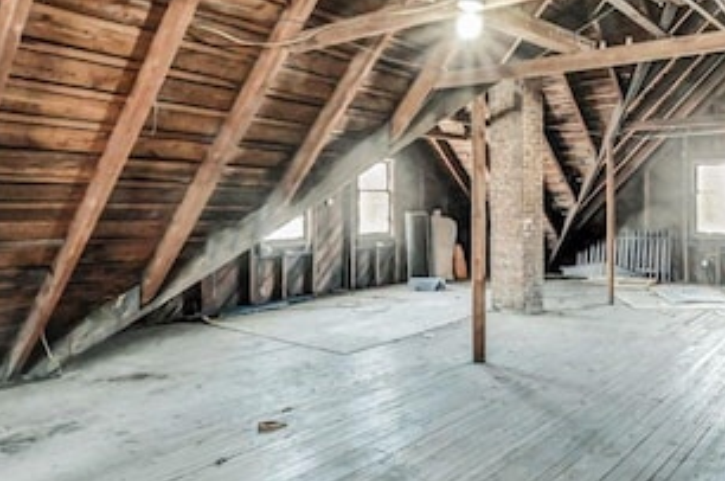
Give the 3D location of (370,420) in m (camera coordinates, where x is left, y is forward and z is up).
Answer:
(-0.10, 4.31, -1.21)

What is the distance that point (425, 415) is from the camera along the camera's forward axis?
4320mm

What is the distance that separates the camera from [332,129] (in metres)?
5.37

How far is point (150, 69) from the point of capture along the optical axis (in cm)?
386

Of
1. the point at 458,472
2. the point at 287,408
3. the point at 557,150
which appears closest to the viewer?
the point at 458,472

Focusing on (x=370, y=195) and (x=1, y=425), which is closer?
(x=1, y=425)

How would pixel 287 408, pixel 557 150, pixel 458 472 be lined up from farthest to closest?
pixel 557 150 > pixel 287 408 > pixel 458 472

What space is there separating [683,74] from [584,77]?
160cm

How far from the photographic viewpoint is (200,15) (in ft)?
12.9

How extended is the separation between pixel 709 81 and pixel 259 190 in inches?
290

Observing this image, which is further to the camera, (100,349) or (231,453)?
(100,349)

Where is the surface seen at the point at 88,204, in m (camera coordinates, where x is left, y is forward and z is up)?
(1.81, 4.56, 0.27)

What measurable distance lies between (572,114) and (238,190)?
522 centimetres

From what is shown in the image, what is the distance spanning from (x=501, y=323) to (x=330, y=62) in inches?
150

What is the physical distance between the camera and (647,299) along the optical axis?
8.51m

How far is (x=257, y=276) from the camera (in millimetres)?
8893

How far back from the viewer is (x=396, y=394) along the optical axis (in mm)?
4805

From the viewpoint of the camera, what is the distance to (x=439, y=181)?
1128cm

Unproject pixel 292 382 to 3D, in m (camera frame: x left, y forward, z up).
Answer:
(0.51, 5.25, -1.14)

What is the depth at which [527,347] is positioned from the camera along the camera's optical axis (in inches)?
237

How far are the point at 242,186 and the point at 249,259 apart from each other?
3.23 m

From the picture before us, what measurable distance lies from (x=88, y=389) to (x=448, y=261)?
686cm
